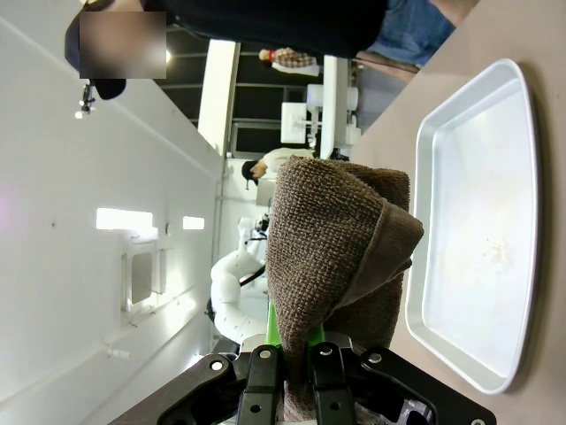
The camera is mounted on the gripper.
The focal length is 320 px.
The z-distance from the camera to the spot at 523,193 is 270mm.
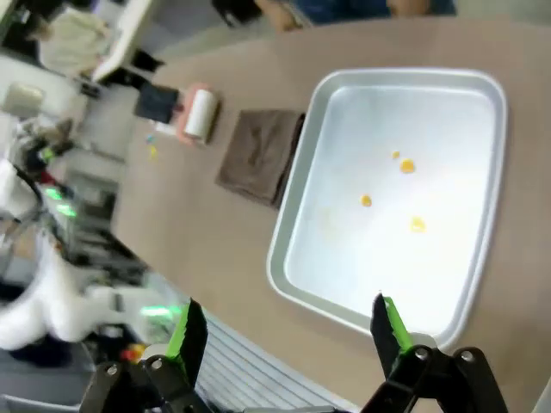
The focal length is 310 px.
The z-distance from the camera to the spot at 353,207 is 432mm.
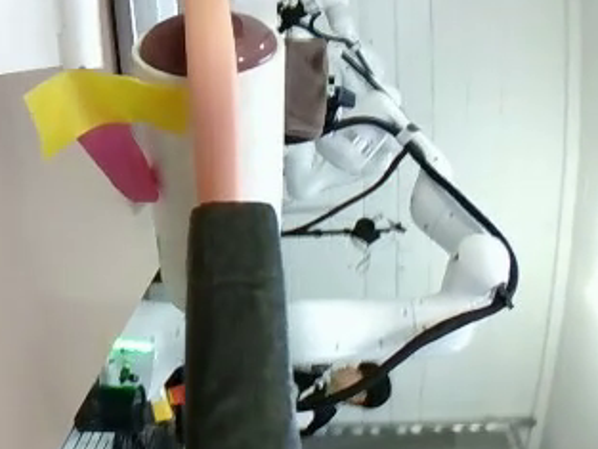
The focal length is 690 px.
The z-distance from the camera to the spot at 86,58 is 422mm.
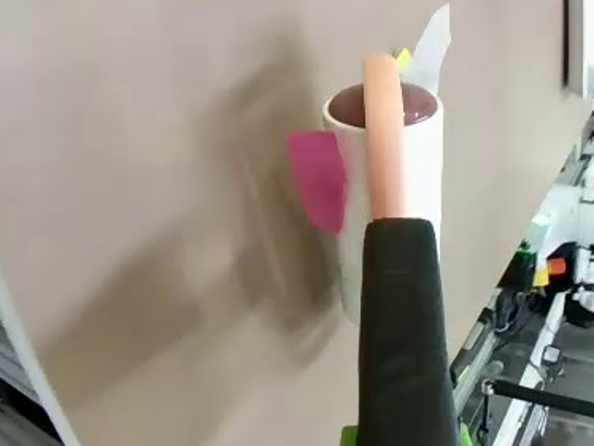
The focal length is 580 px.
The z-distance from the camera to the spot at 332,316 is 286mm.
